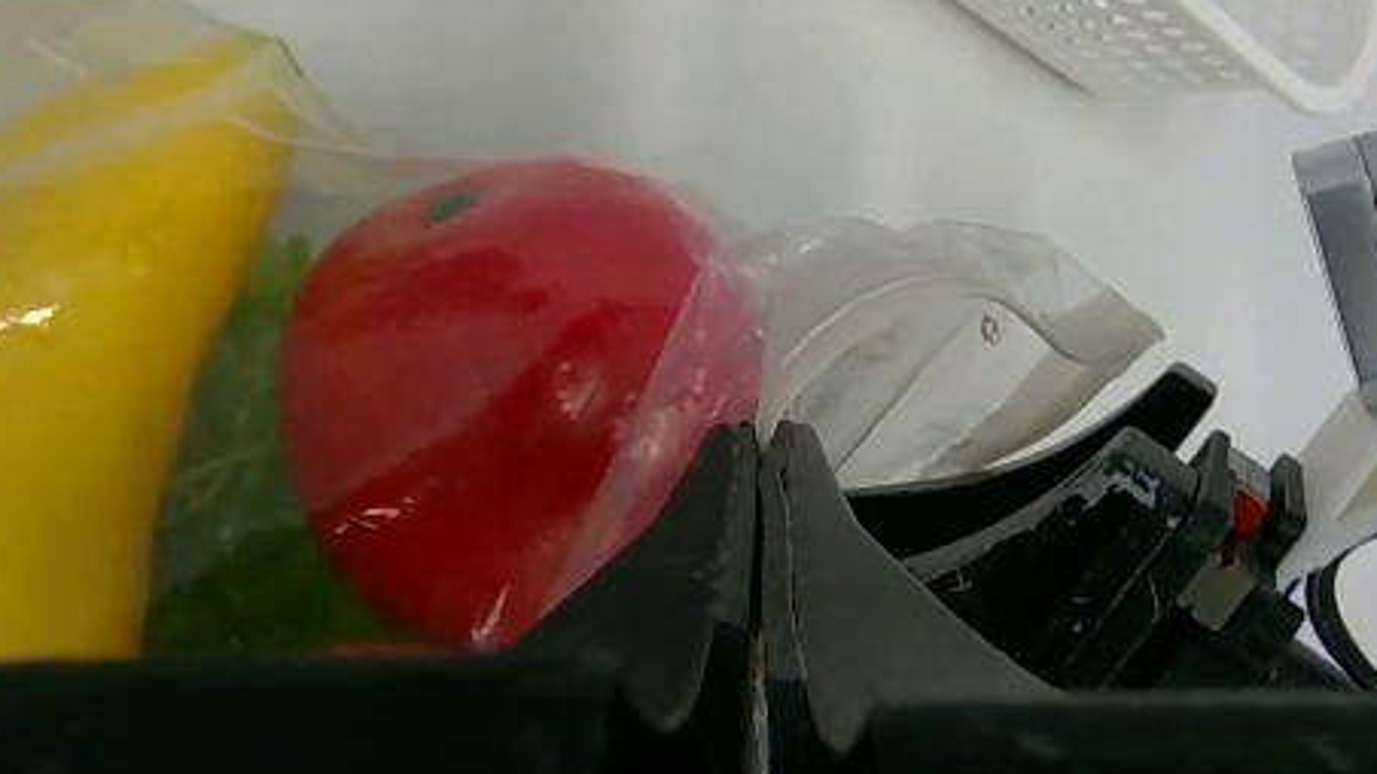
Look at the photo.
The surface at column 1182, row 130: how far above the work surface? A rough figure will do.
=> Its height is 0.00 meters.
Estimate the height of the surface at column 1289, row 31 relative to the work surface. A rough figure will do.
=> Its height is 0.06 meters.
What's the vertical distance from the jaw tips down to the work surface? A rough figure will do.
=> The drop is 0.13 meters.
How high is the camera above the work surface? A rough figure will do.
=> The camera is at 0.24 meters.
